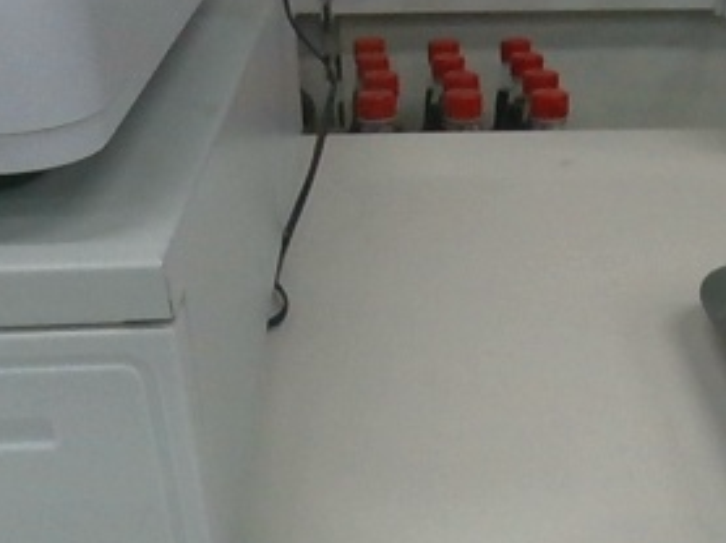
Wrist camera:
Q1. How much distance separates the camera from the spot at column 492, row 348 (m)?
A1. 0.426 m

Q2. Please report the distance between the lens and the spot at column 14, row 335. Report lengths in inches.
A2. 9.5 in

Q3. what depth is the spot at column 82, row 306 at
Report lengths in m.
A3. 0.239 m

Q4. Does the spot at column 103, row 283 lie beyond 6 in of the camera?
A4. yes

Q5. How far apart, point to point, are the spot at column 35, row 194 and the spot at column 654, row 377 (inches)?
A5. 9.4 in

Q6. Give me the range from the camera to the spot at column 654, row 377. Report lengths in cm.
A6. 39.9 cm

